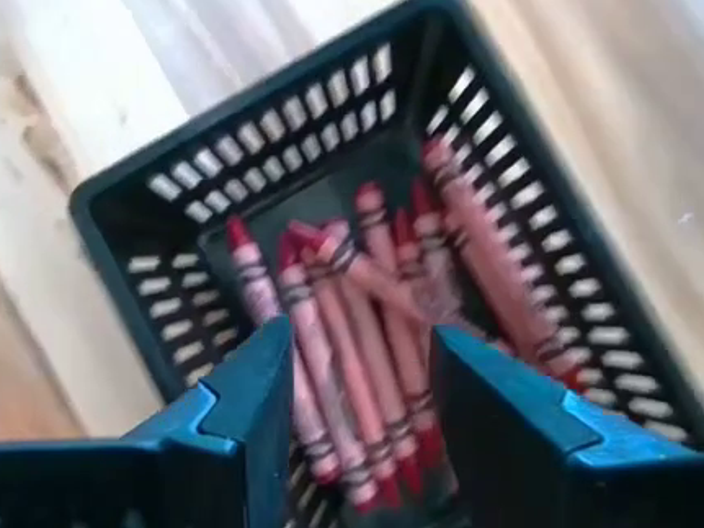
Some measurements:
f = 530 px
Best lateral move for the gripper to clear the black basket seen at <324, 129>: right.
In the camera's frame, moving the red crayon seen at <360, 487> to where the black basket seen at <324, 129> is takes 11mm left, 110mm up and 4mm back.
